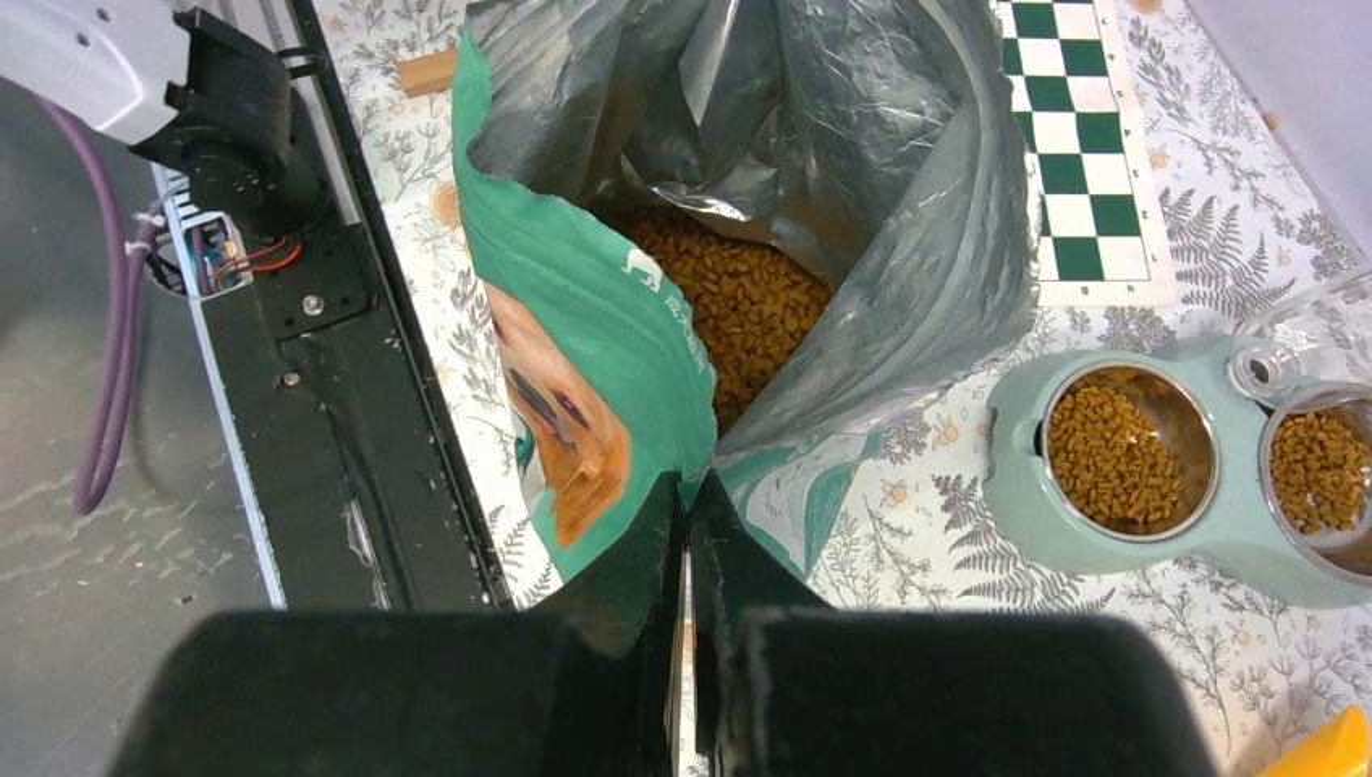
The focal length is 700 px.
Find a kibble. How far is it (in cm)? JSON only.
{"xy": [1322, 460], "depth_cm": 48.4}
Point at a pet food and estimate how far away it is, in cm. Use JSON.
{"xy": [1112, 460], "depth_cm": 47.5}
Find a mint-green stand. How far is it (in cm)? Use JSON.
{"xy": [1236, 534], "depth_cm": 44.1}
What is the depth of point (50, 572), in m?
0.45
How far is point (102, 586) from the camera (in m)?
0.44
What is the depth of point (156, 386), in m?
0.48
